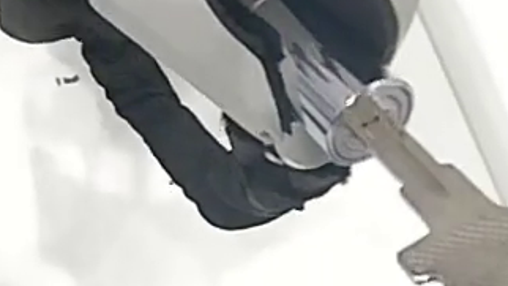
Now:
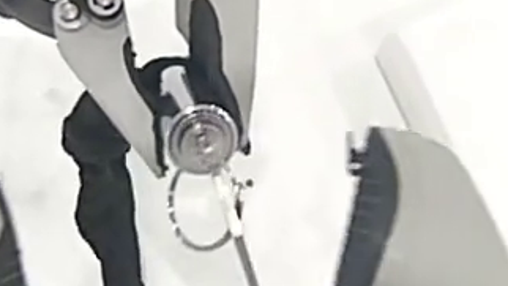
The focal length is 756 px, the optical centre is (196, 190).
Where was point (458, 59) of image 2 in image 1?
out of view
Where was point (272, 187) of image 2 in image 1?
out of view
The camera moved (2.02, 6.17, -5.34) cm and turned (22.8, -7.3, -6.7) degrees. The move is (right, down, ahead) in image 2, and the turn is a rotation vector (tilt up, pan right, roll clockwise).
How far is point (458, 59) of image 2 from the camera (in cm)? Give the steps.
Same point in image 1: out of view, so can't triangulate
Depth by eye ≈ 45.1 cm
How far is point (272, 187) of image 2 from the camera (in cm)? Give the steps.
Same point in image 1: out of view, so can't triangulate
Depth by eye ≈ 46.9 cm
